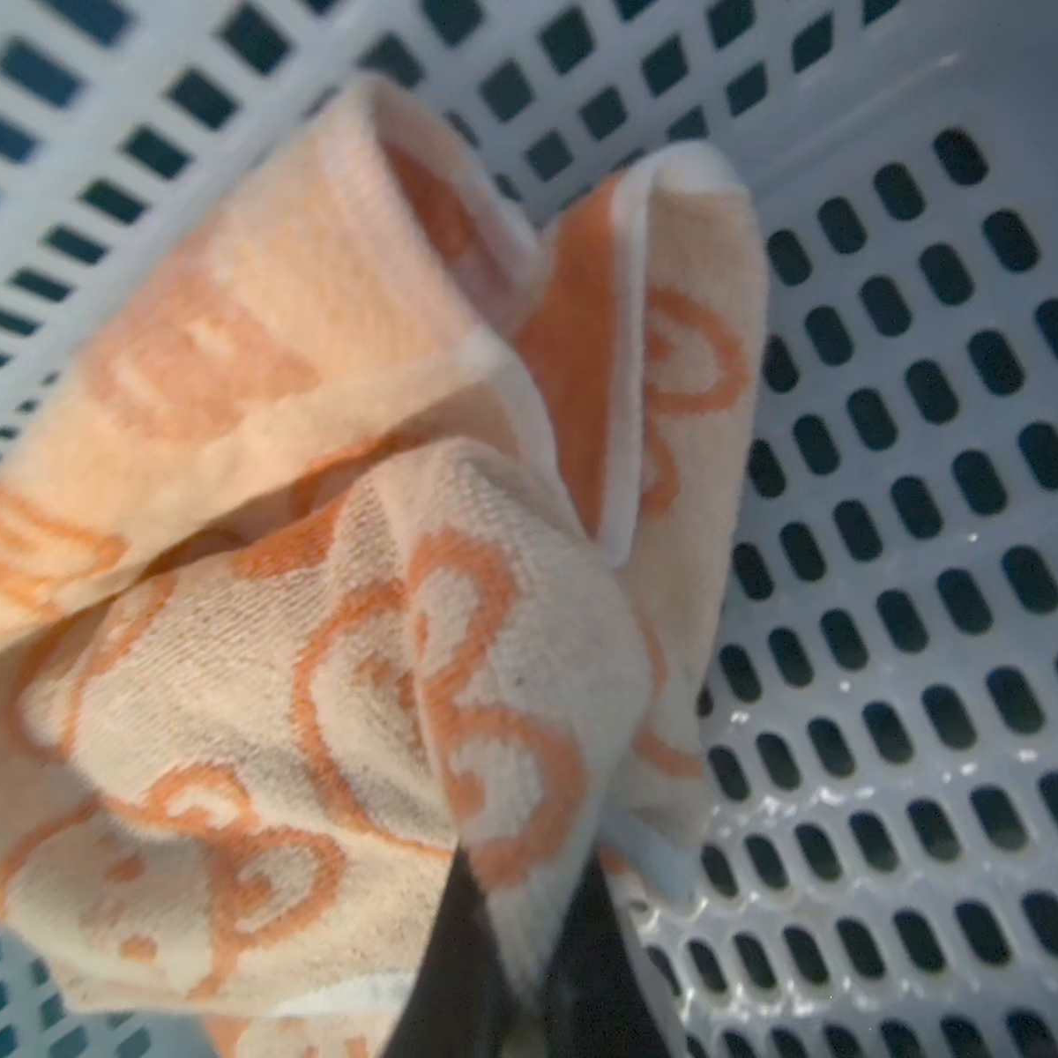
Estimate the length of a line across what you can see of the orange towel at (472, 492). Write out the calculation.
Real size ≈ 18.3 cm
Edges: (102, 1008), (717, 153)
Size in pixels = √((717 − 102)² + (1008 − 153)²) = 1053 px
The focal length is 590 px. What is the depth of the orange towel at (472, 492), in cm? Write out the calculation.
Depth = focal length × real size ÷ size in pixels = 590 × 18.3 ÷ 1053 = 10.3 cm
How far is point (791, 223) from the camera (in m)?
0.106
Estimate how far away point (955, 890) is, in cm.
10.1
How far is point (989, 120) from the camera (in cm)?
9.2
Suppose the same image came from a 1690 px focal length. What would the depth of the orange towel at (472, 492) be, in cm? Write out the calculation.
Depth = focal length × real size ÷ size in pixels = 1690 × 18.3 ÷ 1053 = 29.4 cm
